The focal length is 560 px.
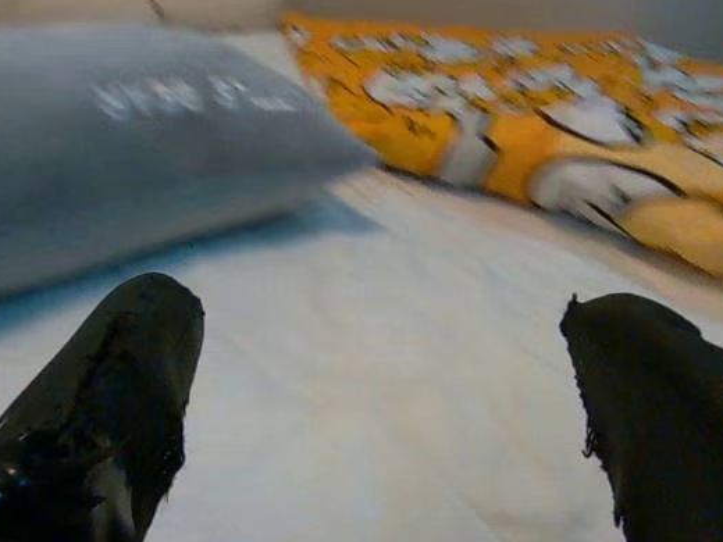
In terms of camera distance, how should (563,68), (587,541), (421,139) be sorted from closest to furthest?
1. (587,541)
2. (421,139)
3. (563,68)

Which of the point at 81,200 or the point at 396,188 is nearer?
the point at 81,200

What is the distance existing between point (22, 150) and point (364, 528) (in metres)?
0.261

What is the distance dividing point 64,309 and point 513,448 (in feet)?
0.910

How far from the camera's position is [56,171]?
0.303 metres

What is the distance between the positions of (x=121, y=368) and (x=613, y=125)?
47.2 centimetres

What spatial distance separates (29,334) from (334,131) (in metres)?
0.241

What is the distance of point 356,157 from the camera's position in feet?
1.358

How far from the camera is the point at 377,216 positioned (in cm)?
48.4

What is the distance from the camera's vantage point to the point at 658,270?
42.6 cm

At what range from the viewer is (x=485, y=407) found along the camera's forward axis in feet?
1.012

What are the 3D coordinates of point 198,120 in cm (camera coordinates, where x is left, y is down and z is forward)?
(10.3, -9.5, 35.0)

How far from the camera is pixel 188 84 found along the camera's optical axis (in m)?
0.357

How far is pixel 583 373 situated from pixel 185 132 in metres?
0.305

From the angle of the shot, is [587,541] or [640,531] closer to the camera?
[640,531]

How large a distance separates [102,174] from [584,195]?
346 mm

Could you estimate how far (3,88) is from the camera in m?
0.303

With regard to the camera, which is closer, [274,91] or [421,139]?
[274,91]

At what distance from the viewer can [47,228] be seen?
1.011 feet

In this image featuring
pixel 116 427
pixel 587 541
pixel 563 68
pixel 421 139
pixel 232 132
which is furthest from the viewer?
pixel 563 68

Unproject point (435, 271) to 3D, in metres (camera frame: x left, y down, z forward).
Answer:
(-0.055, 0.000, 0.416)

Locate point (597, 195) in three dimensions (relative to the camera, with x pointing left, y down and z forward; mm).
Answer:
(-181, -58, 435)

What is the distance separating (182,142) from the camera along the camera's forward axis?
1.126 ft
